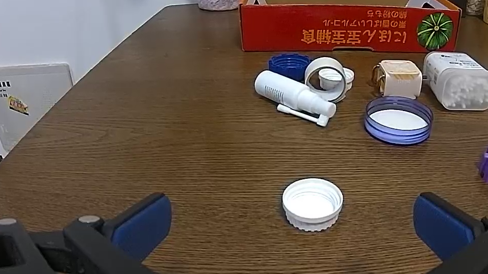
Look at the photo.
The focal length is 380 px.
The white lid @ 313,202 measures 4 cm across.
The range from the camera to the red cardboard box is 53 cm.
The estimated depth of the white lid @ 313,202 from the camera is 25 cm.
